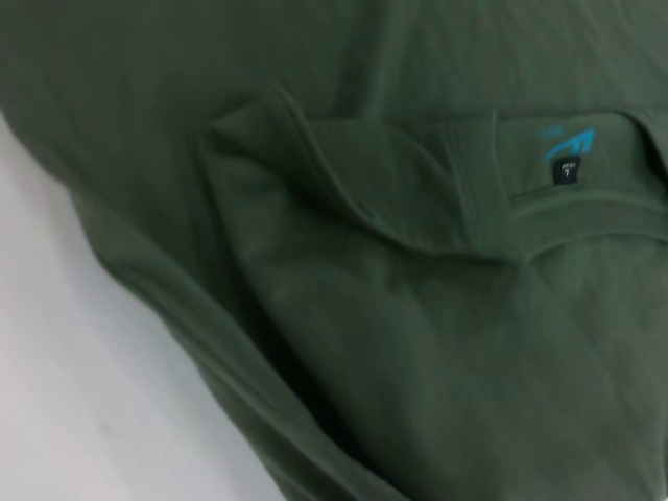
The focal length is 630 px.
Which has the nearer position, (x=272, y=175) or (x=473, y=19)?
(x=272, y=175)

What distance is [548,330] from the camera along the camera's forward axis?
11.62 inches

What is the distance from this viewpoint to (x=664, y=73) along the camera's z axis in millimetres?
420

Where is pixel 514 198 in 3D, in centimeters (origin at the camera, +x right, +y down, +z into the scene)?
(9.1, -2.7, 31.2)

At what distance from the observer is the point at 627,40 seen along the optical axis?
0.411 metres

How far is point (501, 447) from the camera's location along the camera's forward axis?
26.3cm

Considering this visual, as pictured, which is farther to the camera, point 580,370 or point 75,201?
point 580,370

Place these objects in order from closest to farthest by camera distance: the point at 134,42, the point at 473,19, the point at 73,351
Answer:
the point at 73,351 < the point at 134,42 < the point at 473,19

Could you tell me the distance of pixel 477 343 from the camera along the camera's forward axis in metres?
0.276

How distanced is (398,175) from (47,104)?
5.65 inches

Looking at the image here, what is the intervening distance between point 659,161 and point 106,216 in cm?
31.3

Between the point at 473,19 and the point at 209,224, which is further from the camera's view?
the point at 473,19

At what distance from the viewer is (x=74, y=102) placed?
0.232 m

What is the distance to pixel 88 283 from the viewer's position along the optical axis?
8.52 inches

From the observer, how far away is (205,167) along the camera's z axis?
0.241 m

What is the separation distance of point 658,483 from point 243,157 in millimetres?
241

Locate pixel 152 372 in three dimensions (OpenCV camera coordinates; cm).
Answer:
(-5.9, 4.0, 21.6)

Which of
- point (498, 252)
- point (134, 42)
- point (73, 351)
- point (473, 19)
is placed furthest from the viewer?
point (473, 19)

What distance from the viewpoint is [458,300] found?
0.921 ft

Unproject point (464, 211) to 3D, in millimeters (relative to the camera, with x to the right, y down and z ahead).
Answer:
(63, -20, 292)

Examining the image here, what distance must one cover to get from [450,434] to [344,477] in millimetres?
54

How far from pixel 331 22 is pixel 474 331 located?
15.5cm

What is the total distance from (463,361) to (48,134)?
184mm
